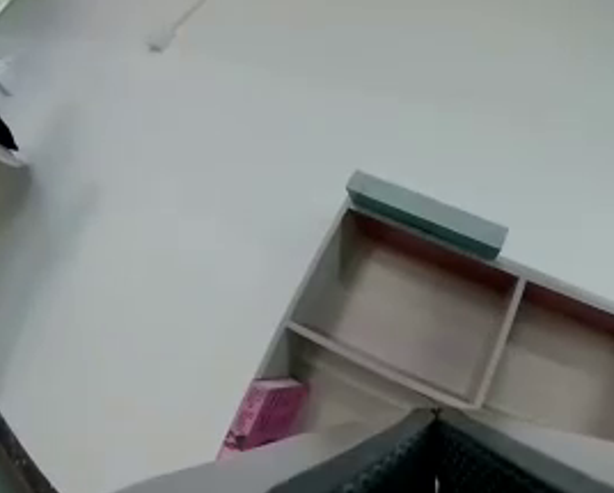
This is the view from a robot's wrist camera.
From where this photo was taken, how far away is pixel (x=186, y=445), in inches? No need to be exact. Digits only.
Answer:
26
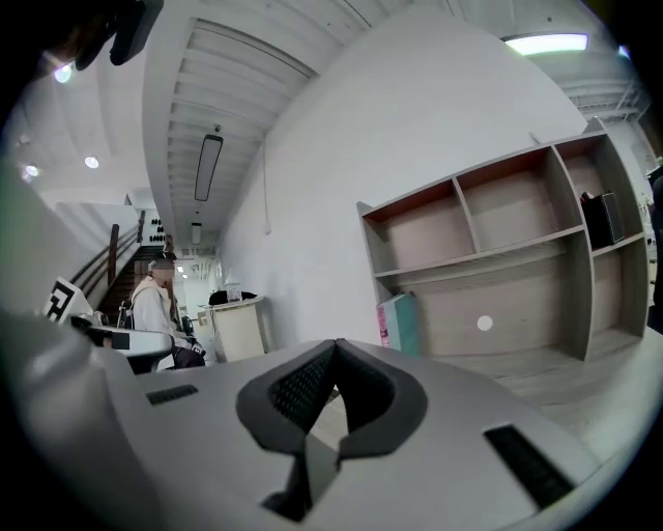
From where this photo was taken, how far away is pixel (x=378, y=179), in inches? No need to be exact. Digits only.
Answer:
24
